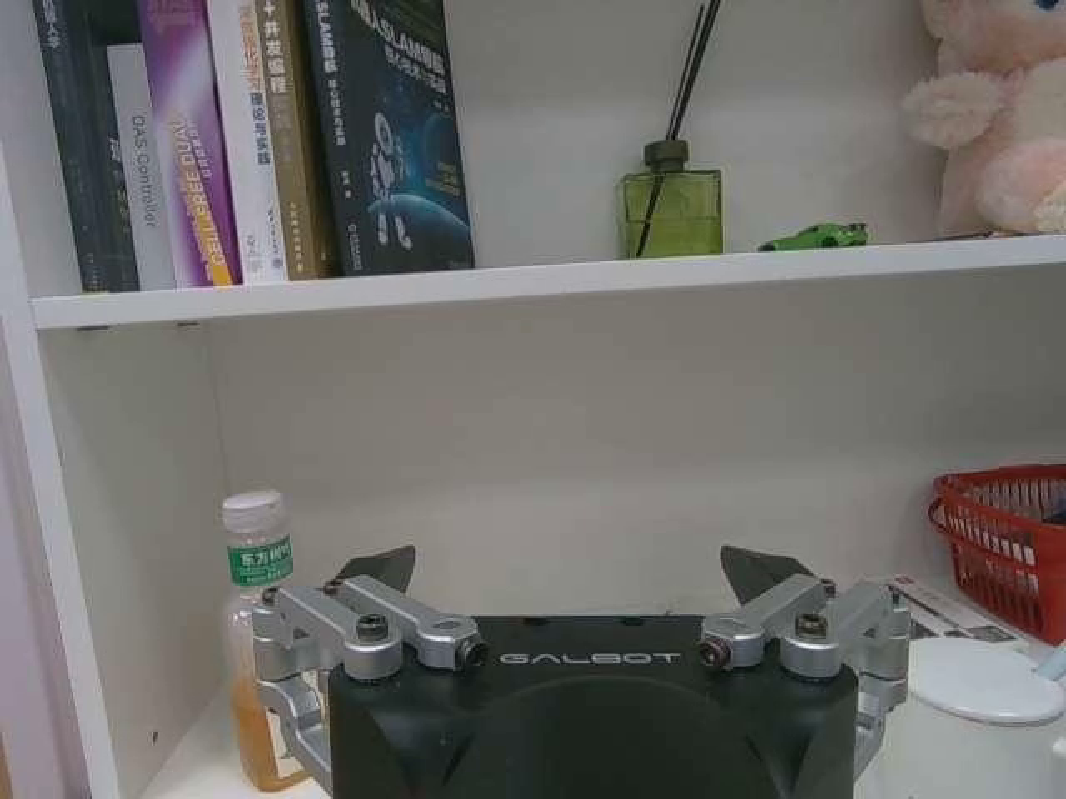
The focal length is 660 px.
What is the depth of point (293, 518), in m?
0.624
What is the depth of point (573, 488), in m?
0.674
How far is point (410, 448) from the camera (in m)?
0.656
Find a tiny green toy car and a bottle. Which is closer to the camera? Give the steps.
Tiny green toy car: at (820, 237), depth: about 43.2 cm
Bottle: at (683, 198), depth: about 59.9 cm
Compare the depths: 43.2 < 59.9
Closer: tiny green toy car
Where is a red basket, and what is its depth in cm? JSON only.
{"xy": [1008, 556], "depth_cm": 57.6}
